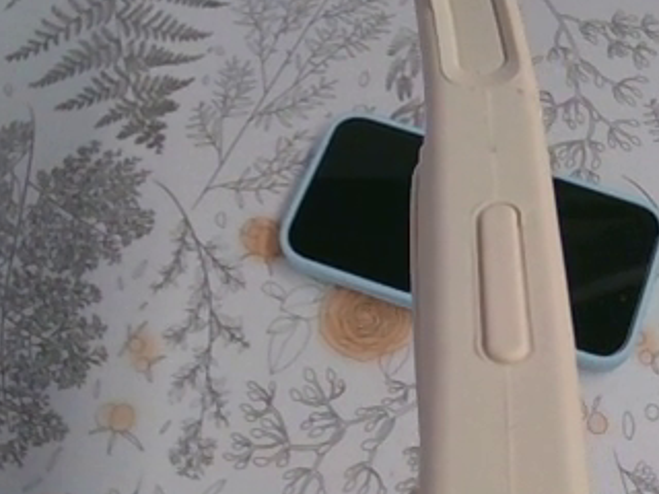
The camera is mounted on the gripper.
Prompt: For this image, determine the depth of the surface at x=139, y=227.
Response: about 40 centimeters

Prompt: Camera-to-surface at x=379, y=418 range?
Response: about 35 centimeters

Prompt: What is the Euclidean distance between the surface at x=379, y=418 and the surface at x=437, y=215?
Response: about 28 centimeters

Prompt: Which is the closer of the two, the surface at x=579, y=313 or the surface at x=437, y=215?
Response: the surface at x=437, y=215

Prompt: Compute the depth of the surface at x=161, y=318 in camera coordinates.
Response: about 38 centimeters

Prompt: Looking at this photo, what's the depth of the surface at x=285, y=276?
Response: about 38 centimeters

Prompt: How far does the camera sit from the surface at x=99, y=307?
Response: about 39 centimeters

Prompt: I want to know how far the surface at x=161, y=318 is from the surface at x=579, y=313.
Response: about 17 centimeters

